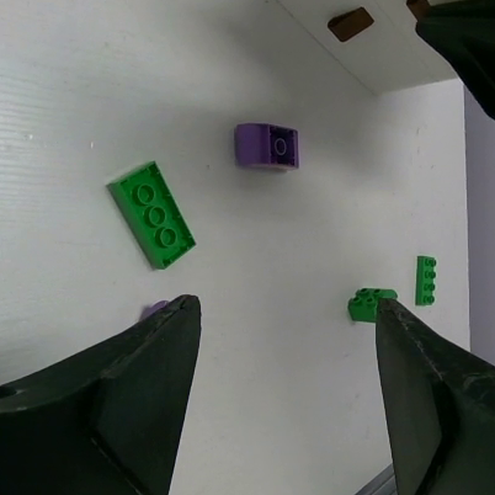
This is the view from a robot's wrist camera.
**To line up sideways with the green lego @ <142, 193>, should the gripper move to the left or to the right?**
left

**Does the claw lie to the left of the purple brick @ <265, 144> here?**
no

